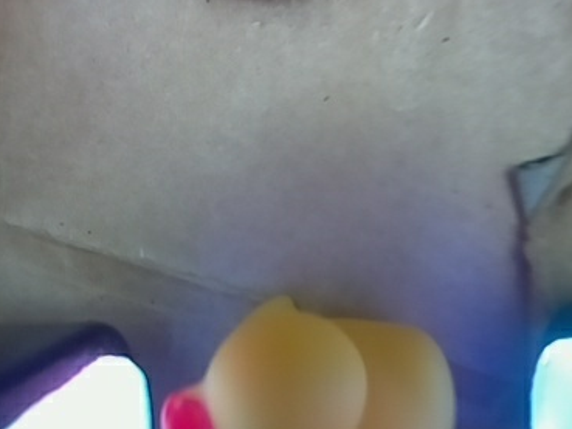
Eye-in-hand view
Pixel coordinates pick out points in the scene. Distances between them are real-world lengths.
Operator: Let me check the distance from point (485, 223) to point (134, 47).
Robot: ~5.7 cm
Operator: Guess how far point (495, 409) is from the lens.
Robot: ~7.5 cm
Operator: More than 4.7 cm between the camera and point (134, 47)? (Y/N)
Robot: Y
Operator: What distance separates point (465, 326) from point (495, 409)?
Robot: ~1.4 cm
